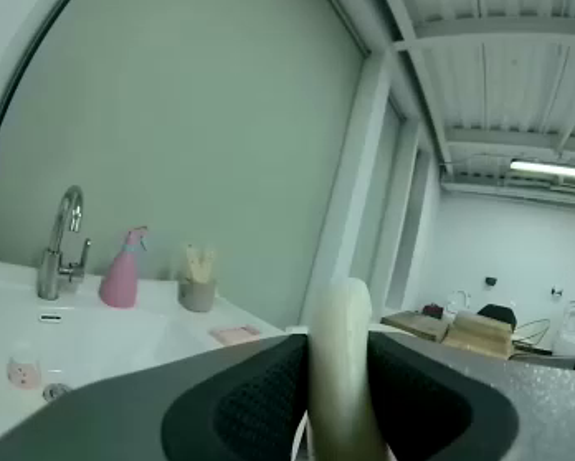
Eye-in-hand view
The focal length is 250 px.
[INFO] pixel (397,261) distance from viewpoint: 116.3 inches
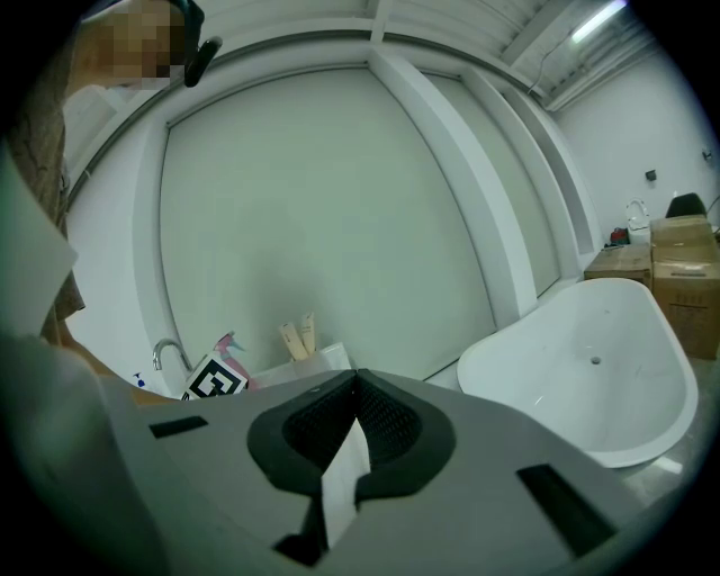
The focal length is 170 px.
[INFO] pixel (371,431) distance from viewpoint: 3.3 inches
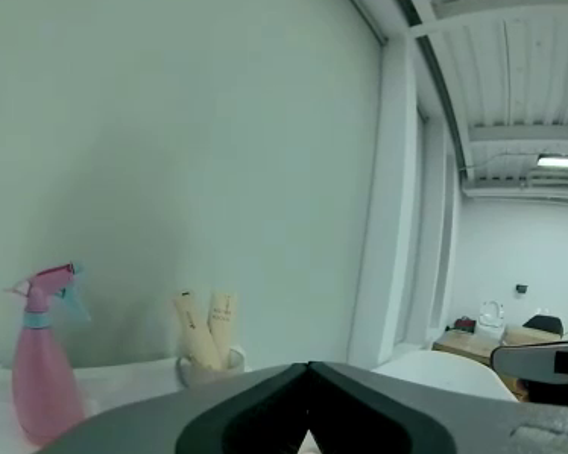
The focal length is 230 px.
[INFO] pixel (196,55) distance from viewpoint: 20.4 inches
